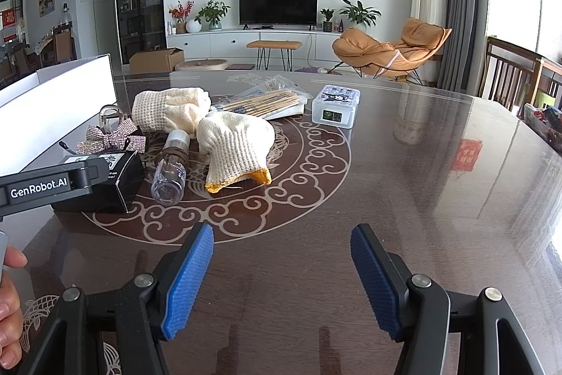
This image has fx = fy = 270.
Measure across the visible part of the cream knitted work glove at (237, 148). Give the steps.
Actual span: about 7.3 cm
Endpoints: (203, 154), (273, 142)
Span in the image = sqrt((273 - 203)^2 + (154 - 142)^2) = 71 px
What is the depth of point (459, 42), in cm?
190.4
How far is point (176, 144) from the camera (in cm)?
26.1
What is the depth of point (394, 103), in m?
0.46
